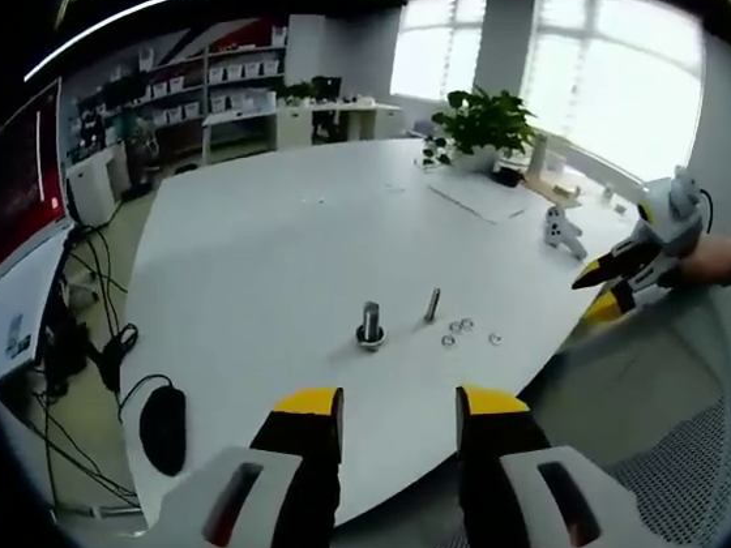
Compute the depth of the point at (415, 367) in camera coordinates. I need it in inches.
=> 13.0 inches
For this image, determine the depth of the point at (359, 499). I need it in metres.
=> 0.203 metres
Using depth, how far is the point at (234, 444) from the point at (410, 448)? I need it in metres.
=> 0.192 metres
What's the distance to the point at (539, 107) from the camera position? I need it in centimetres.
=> 195.2 centimetres
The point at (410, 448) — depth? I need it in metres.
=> 0.248 metres
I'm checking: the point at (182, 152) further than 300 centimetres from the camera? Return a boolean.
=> true
